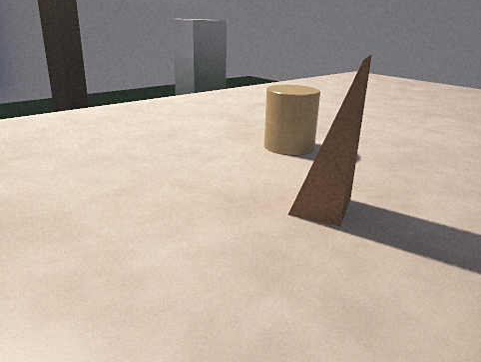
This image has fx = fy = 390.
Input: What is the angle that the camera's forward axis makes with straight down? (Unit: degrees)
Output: Approx. 67°
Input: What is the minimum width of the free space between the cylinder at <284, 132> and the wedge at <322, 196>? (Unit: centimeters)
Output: Approx. 9.7cm
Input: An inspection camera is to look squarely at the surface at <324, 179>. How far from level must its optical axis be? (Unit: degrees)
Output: Approx. 0°
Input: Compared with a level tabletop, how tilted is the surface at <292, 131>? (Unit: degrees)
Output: Approx. 90°
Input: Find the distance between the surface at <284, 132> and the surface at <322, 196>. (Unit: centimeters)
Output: Approx. 16.0cm
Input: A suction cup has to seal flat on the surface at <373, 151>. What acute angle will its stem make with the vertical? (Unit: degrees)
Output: Approx. 0°
